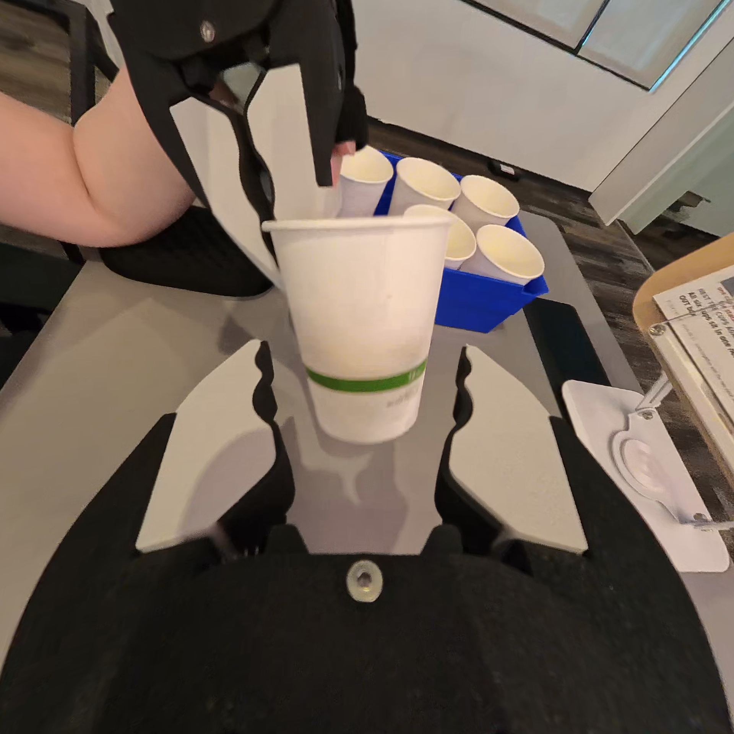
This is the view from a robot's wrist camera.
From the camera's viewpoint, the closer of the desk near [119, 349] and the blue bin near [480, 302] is the desk.
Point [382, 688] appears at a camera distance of 3.9 centimeters.
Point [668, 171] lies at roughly 243.5 centimeters from the camera.
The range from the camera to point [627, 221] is 286.1 centimeters.
